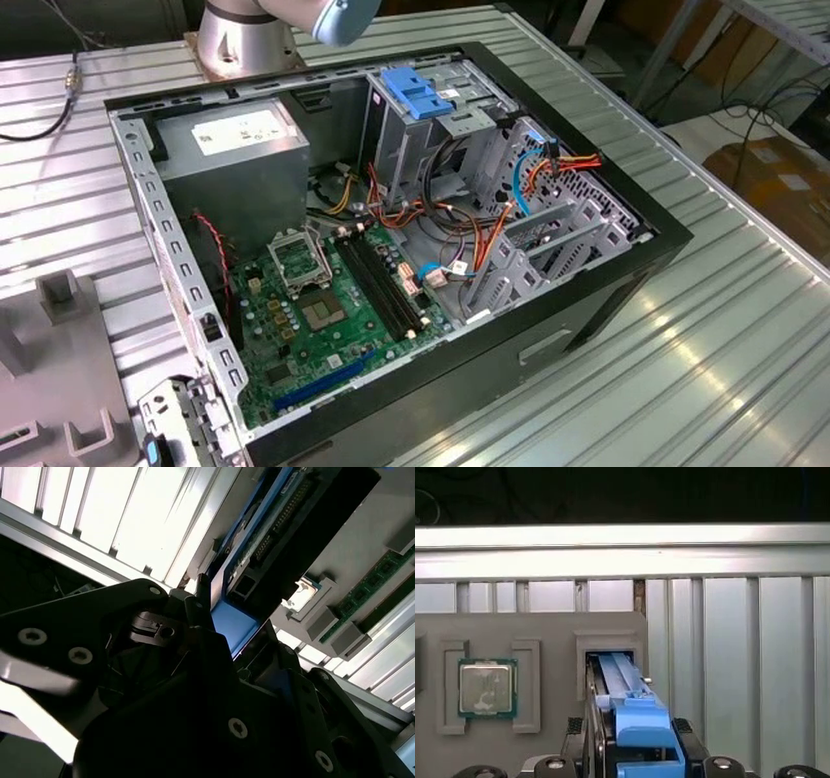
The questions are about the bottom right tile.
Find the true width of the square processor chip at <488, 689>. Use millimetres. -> 36 mm.
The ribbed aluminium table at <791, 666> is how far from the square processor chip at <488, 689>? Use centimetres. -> 20.7 cm.
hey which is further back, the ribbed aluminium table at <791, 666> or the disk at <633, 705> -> The ribbed aluminium table.
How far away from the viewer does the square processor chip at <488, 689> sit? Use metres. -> 0.254 m.
